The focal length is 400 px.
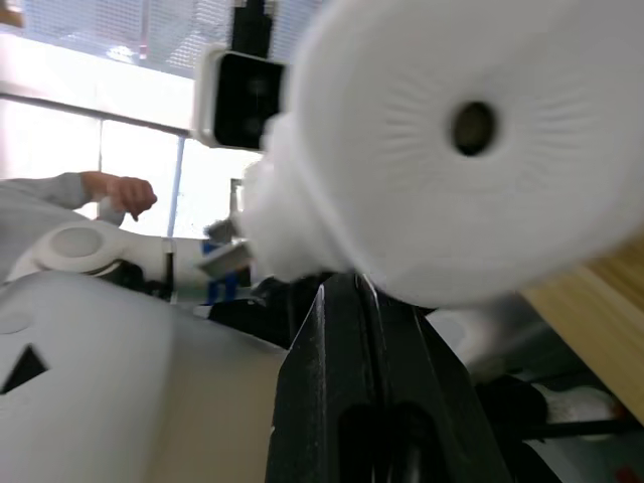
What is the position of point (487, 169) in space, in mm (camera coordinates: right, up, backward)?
(27, 12, -65)

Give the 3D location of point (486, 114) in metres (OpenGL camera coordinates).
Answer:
(0.027, 0.021, -0.064)

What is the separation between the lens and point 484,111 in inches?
2.51

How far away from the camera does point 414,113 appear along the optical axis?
61 millimetres

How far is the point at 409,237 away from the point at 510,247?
0.054ft

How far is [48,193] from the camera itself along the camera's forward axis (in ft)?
3.001

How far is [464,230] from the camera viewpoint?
0.064 m

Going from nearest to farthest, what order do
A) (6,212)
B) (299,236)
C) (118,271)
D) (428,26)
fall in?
(428,26), (299,236), (118,271), (6,212)

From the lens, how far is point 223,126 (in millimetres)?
180

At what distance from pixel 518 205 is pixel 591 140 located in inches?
0.56

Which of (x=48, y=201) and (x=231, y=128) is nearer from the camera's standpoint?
(x=231, y=128)

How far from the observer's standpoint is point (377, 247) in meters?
0.064

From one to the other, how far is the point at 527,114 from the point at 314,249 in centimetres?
4.4

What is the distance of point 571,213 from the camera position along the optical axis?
0.062 m

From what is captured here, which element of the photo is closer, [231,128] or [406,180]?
[406,180]

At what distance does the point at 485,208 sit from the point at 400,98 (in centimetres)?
2.3

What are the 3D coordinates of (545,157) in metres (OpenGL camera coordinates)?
(0.036, 0.014, -0.064)

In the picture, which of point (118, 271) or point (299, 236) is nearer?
point (299, 236)

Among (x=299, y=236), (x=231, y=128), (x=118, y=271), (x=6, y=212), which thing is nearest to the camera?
(x=299, y=236)

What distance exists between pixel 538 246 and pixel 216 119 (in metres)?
0.152

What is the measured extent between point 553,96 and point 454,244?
2.7cm

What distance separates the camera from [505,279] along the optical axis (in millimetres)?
64

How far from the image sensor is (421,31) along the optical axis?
5.7 centimetres
